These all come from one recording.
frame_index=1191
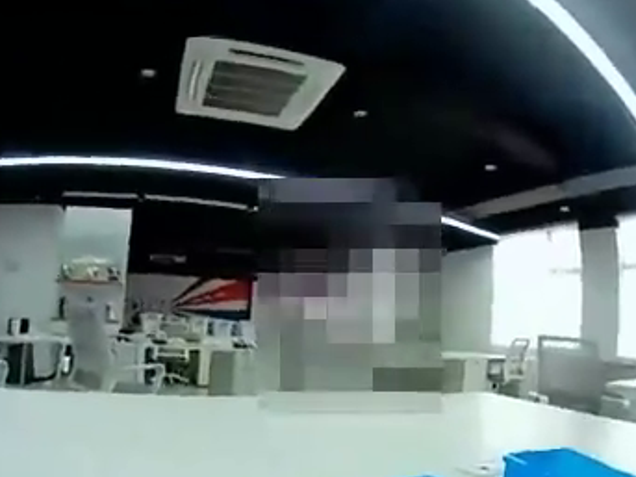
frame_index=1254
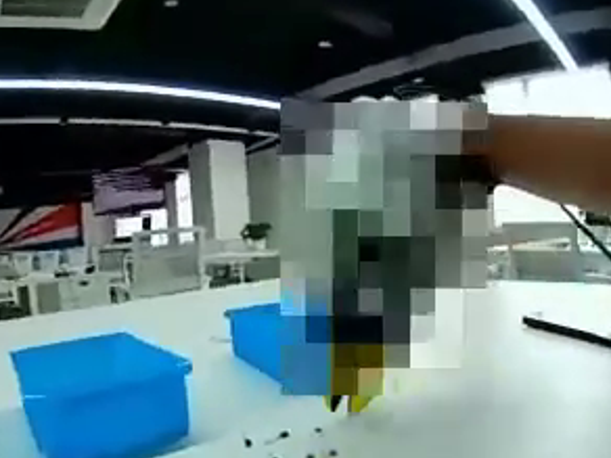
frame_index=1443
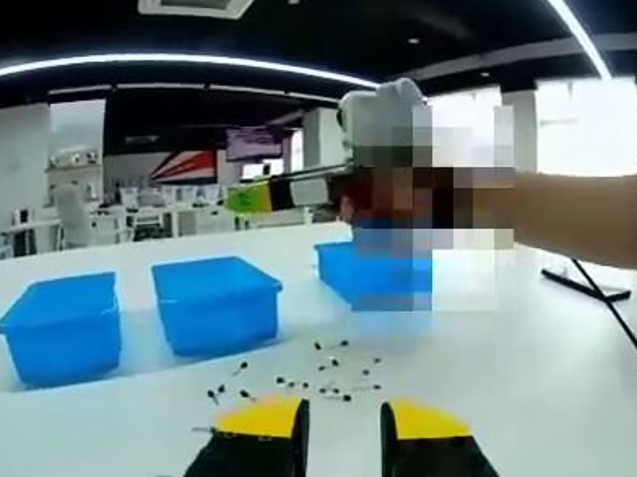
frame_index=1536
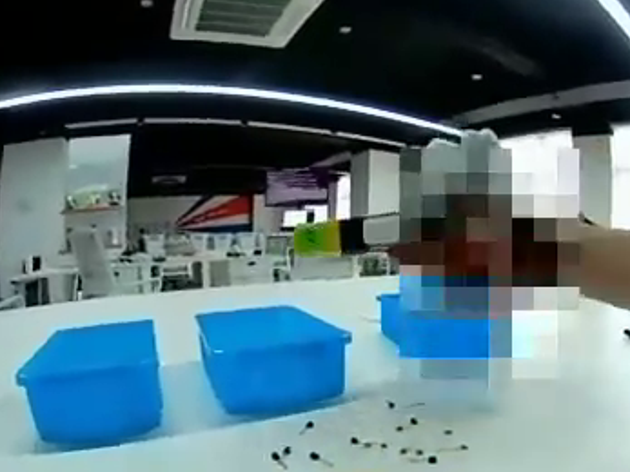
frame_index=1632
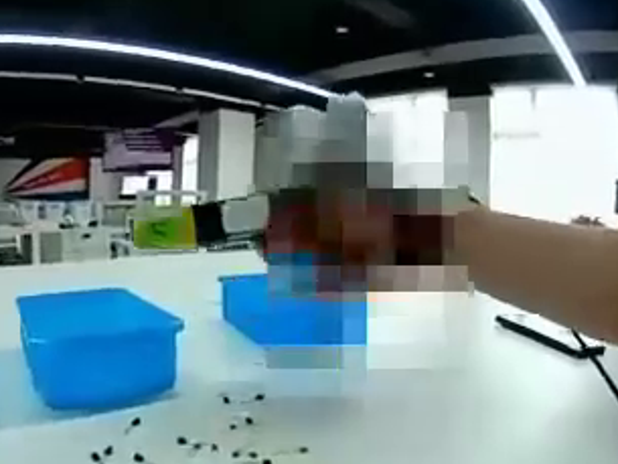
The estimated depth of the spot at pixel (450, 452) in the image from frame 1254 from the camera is 0.24 m.
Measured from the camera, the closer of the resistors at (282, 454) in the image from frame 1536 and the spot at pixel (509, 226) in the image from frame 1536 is the resistors at (282, 454) in the image from frame 1536.
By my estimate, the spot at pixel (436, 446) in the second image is 0.25 m from the camera.
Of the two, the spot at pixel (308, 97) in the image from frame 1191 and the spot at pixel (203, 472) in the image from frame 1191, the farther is the spot at pixel (308, 97) in the image from frame 1191.
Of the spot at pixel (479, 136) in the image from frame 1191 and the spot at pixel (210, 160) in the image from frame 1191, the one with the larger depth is the spot at pixel (210, 160) in the image from frame 1191.
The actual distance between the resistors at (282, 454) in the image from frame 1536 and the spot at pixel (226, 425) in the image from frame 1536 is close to 0.06 m.
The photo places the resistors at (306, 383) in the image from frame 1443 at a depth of 0.25 m.
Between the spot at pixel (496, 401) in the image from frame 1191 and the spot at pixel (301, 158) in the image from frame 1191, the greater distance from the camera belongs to the spot at pixel (301, 158) in the image from frame 1191.
